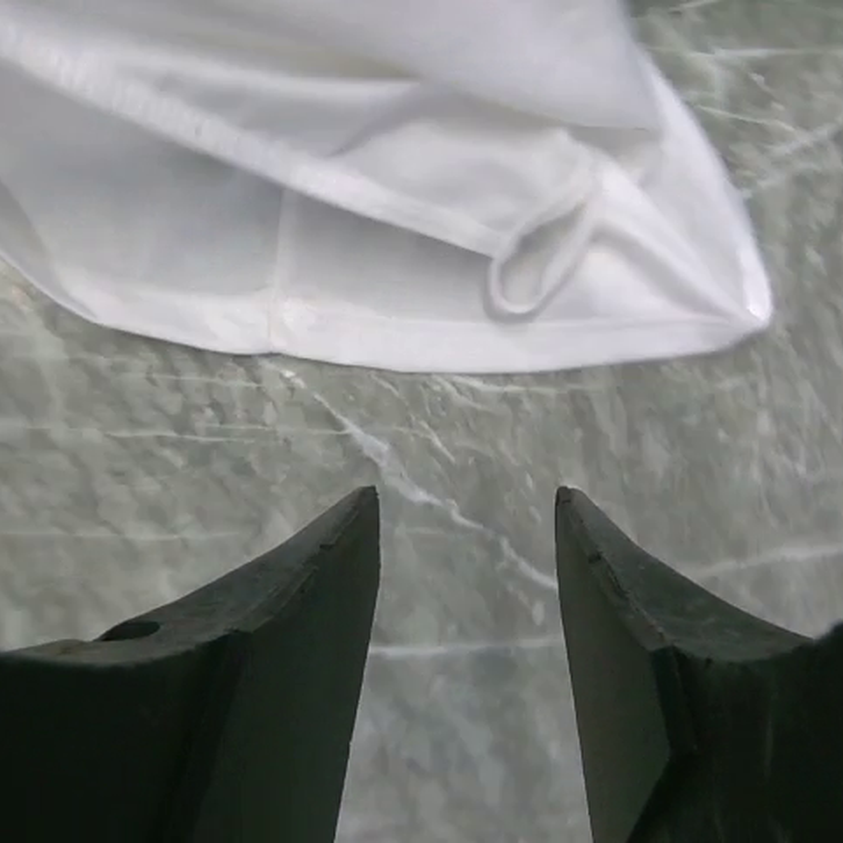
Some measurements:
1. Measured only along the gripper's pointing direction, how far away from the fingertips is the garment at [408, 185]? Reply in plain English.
Only counting the approach direction, the garment at [408, 185] is forward of the fingertip plane by 9.6 cm.
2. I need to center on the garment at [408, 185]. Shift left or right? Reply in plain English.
Relative to the gripper, the garment at [408, 185] is on the left.
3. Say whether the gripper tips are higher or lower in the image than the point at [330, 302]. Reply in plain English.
The gripper tips are lower in the image.
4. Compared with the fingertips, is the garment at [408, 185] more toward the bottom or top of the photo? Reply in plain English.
The garment at [408, 185] is closer to the top edge than the fingertips.
